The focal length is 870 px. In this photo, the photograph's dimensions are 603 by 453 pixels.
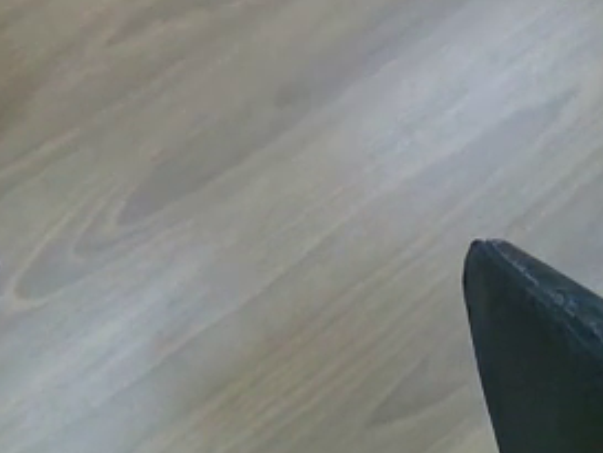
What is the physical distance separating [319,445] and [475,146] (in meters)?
0.160

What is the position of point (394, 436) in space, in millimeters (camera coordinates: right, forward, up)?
(42, 406, -95)

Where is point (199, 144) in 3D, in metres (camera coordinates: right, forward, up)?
(-0.050, 0.416, 0.040)

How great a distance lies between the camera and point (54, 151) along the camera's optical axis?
1.344 ft

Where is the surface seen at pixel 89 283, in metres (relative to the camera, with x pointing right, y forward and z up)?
(-0.100, 0.403, -0.026)

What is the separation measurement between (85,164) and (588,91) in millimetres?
251

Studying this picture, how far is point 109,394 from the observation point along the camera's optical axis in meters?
0.398

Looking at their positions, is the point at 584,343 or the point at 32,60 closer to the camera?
the point at 584,343

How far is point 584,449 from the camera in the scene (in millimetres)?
102

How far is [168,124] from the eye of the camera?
1.363 ft

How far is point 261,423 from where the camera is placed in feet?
1.319

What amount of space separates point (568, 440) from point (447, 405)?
0.310 metres

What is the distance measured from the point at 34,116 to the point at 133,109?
1.90 inches

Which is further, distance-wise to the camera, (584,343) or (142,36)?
(142,36)

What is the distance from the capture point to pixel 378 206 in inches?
16.48

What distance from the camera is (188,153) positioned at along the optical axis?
0.415 metres

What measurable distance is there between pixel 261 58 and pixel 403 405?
17.9cm

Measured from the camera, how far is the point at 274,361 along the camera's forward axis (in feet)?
1.332

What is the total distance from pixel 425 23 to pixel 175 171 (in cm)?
14.5

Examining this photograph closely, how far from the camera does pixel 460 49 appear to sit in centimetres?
43.1

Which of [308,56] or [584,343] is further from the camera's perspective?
[308,56]
